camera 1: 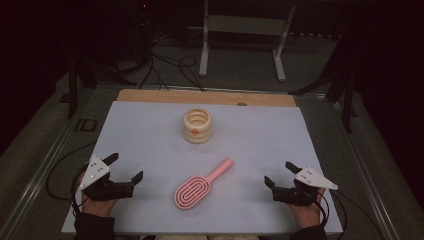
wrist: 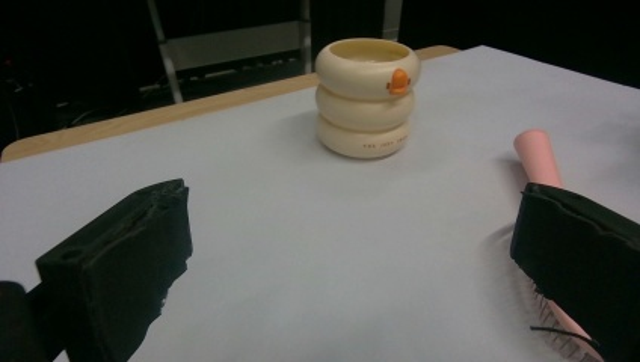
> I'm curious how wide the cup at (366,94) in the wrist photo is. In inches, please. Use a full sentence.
The physical width of the cup at (366,94) in the wrist photo comes out to 3.8 inches.
